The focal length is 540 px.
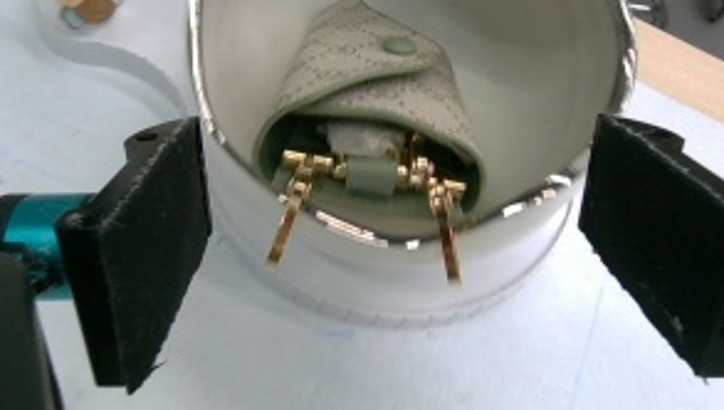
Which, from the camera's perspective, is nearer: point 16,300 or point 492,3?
point 16,300

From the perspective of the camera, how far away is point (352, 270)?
198 mm

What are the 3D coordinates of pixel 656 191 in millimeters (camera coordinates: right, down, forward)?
(49, -2, 90)

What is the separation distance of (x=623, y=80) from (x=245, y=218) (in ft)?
0.43

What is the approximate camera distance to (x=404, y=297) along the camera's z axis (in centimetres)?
19.8

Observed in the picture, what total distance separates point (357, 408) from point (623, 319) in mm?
117

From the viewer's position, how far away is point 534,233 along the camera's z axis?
221mm

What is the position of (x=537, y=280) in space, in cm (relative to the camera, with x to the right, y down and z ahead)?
(7.3, 3.1, 22.5)

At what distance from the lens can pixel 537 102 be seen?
0.17 meters

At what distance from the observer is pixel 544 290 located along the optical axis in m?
0.22

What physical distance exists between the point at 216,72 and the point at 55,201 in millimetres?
79

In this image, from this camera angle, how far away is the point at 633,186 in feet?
0.31

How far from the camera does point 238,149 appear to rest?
0.15 m

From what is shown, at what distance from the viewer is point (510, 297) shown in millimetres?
219

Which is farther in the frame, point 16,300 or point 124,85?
point 124,85

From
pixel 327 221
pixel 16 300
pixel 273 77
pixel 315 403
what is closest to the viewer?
pixel 16 300
